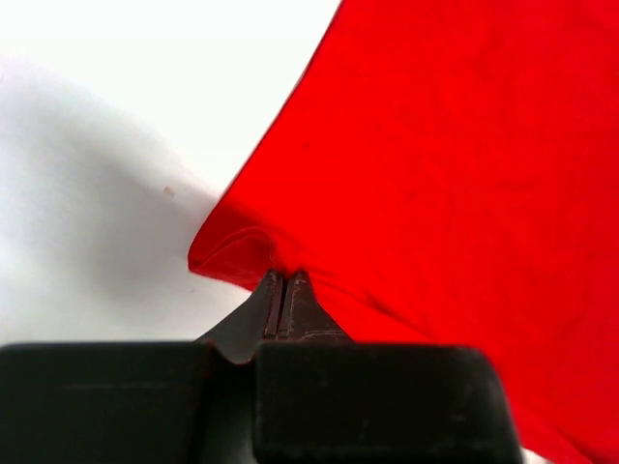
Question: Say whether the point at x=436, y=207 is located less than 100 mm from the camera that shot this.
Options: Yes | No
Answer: No

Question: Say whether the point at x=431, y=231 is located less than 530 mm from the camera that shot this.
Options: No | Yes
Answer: Yes

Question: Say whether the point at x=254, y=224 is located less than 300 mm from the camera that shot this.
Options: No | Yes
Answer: Yes

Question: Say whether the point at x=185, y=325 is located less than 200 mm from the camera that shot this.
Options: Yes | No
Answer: No

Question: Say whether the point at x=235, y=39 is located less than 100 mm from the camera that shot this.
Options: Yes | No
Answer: No

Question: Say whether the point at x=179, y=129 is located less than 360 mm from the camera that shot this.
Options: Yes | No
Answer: Yes

